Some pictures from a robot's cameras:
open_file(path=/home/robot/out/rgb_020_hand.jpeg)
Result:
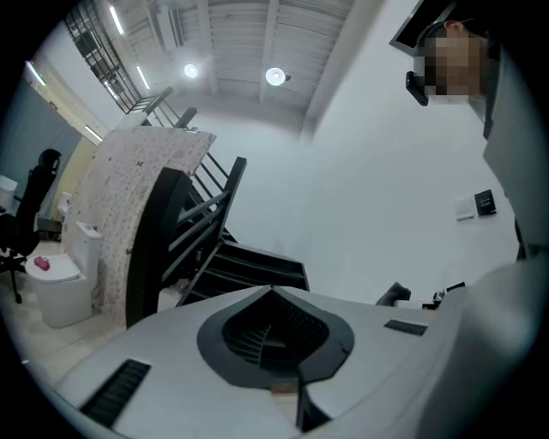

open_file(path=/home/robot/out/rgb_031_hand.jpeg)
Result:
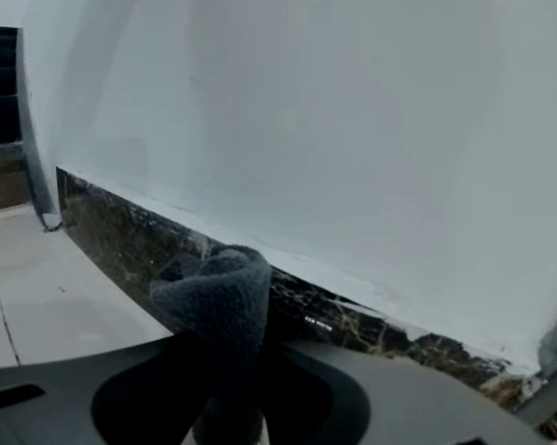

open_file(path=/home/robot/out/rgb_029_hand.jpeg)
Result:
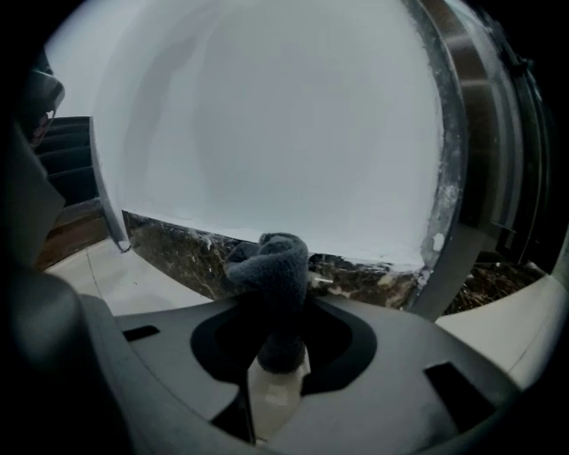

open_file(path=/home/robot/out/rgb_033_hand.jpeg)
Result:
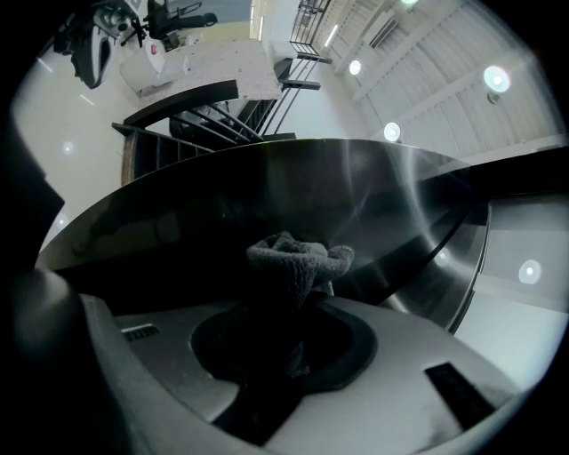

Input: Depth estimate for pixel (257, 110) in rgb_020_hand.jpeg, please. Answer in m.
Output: 3.45
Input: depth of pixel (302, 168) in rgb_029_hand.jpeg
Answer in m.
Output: 0.11
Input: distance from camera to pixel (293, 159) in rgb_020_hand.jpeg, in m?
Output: 3.25
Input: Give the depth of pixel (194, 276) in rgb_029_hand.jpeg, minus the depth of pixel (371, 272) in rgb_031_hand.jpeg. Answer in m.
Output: 0.07
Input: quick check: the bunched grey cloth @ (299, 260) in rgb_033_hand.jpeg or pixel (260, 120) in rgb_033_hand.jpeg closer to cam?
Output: bunched grey cloth @ (299, 260) in rgb_033_hand.jpeg
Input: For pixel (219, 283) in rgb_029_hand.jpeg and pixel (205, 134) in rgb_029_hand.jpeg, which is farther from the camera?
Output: pixel (219, 283) in rgb_029_hand.jpeg
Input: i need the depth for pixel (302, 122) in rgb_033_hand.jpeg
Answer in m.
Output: 3.00
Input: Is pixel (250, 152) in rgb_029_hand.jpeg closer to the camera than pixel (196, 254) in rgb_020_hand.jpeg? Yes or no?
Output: Yes.
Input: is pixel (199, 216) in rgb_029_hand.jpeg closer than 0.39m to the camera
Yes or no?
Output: Yes.
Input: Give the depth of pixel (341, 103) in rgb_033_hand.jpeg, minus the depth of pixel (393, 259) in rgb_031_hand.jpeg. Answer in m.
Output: 3.23
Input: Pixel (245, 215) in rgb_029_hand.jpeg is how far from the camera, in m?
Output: 0.14
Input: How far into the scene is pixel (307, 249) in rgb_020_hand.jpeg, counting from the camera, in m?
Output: 1.79
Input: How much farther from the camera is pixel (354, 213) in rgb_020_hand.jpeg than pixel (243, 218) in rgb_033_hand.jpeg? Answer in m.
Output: 0.90
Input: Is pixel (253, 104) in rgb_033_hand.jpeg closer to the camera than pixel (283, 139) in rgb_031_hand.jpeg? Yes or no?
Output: No.
